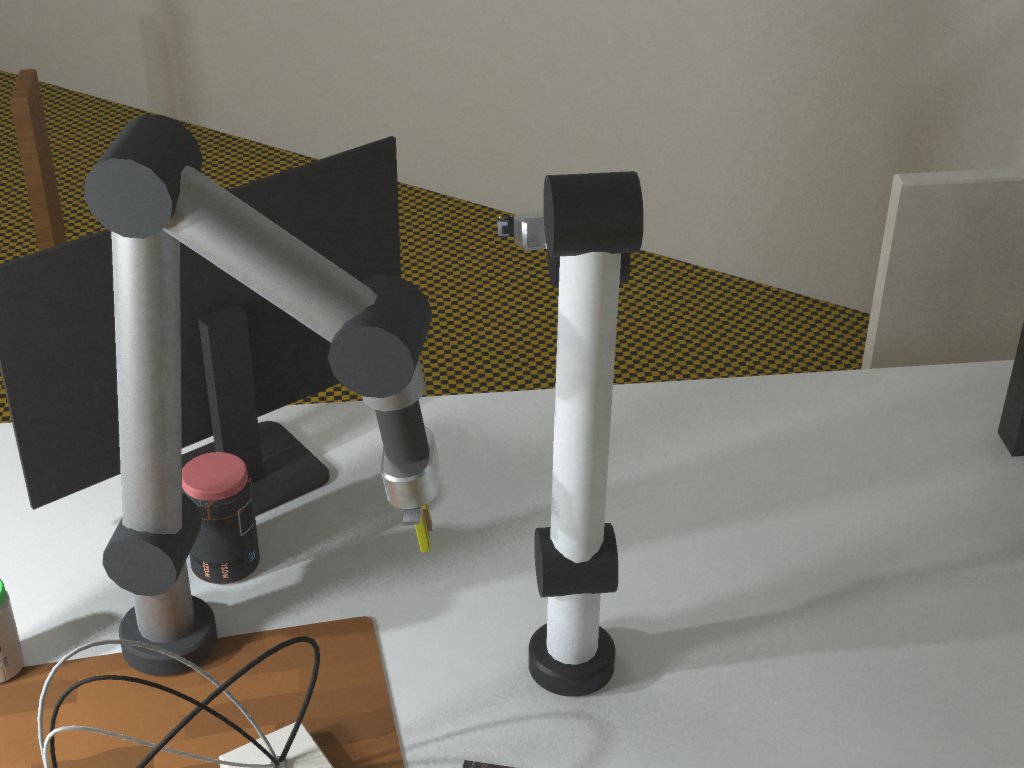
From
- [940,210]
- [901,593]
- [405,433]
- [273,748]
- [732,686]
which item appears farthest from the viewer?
[940,210]

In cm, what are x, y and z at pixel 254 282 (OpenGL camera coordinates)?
(-25.2, 9.9, -154.6)

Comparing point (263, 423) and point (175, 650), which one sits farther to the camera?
point (263, 423)

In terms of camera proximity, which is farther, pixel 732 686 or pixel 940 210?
pixel 940 210

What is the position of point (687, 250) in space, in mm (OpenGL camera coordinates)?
(423, 322, -3814)

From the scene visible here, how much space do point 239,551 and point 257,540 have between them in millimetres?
42

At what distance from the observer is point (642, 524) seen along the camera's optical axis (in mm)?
2107

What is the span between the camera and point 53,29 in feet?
14.738

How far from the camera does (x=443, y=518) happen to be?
211.4 centimetres

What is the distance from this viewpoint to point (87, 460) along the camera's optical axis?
6.549 ft

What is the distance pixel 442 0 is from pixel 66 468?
83.18 inches

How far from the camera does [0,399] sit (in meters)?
3.357

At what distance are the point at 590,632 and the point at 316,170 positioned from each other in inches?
26.55

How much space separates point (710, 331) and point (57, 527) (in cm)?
185.5

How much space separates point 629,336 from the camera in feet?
11.714

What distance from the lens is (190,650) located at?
186.3 cm

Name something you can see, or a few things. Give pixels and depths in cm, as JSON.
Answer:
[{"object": "jar", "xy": [222, 518], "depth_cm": 193.7}]

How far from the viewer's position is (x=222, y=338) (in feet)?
6.572
